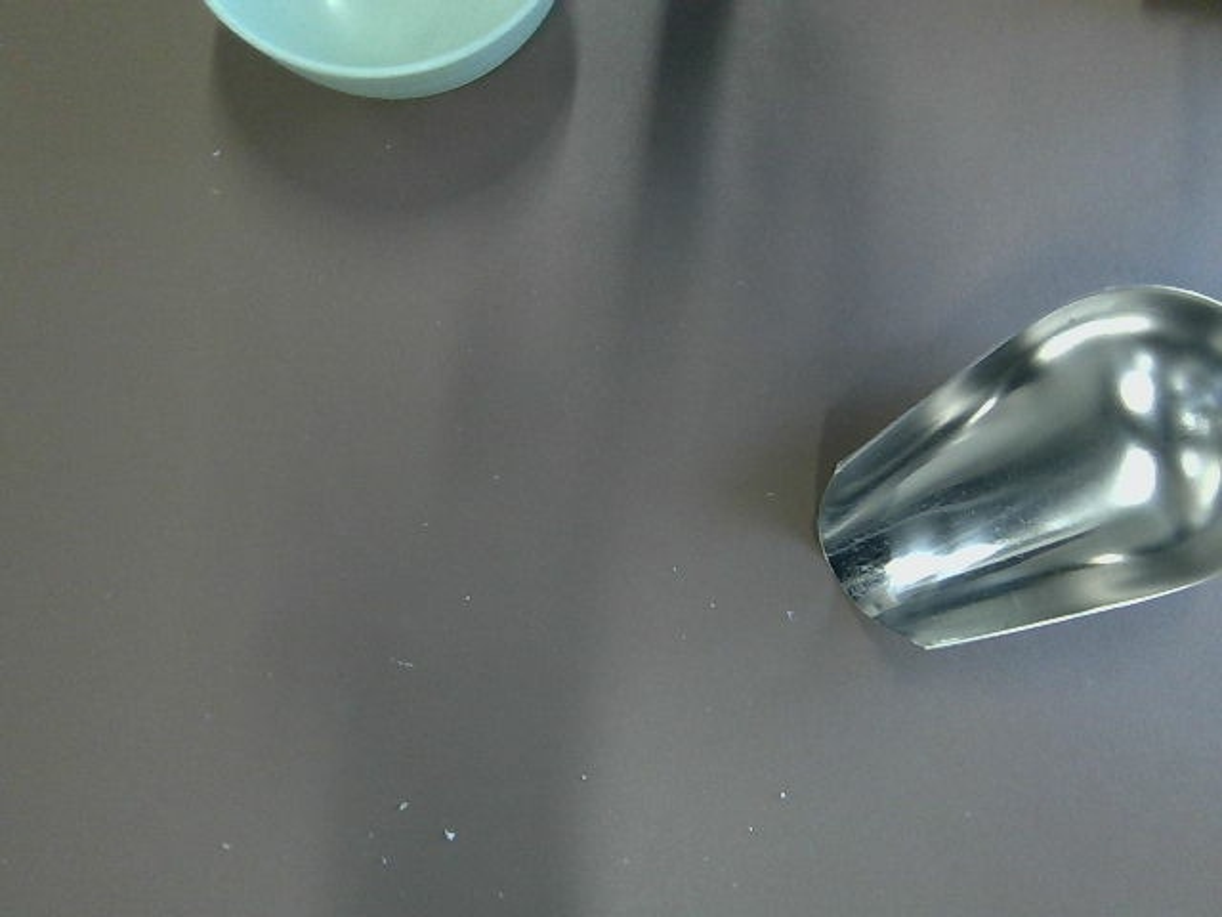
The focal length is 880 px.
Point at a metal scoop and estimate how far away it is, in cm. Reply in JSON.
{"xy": [1045, 491], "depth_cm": 29.2}
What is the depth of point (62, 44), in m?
0.33
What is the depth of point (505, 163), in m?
0.32
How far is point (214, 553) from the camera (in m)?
0.32
